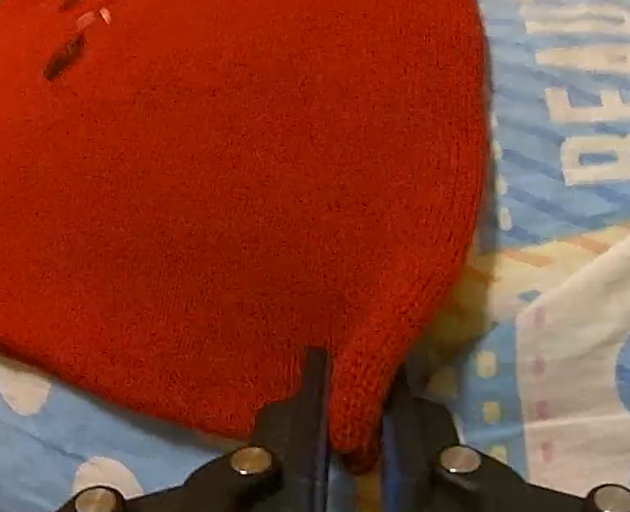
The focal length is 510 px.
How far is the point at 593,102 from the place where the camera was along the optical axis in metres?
0.14

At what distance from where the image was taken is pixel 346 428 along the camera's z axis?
0.335 feet

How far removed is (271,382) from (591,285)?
8.3cm

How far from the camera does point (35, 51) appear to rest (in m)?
0.24

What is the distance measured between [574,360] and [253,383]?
80 mm

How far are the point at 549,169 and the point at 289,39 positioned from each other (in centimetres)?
10.2

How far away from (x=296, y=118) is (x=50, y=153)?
10.6 centimetres

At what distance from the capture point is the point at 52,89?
0.21 metres

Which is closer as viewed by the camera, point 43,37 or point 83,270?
point 83,270

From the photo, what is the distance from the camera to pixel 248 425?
12.1 cm

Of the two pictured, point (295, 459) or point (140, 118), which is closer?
point (295, 459)

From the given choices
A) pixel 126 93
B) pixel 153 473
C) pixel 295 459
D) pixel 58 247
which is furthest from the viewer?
pixel 126 93

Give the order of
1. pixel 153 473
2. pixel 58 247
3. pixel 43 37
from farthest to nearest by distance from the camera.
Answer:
pixel 43 37 → pixel 58 247 → pixel 153 473

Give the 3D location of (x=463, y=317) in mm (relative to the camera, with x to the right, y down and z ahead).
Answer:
(37, 16, 122)

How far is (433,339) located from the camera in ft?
0.40

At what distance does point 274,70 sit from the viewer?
16.5cm

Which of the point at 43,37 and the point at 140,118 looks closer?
the point at 140,118

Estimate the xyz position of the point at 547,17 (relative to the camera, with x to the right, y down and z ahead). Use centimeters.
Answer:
(8.3, -8.5, 15.2)

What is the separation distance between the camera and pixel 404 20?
16.1 cm

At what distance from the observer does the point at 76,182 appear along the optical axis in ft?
0.55

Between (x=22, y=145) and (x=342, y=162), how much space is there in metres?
0.15

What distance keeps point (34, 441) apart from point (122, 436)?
0.141 feet

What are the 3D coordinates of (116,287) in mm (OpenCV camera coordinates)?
(-61, 10, 147)
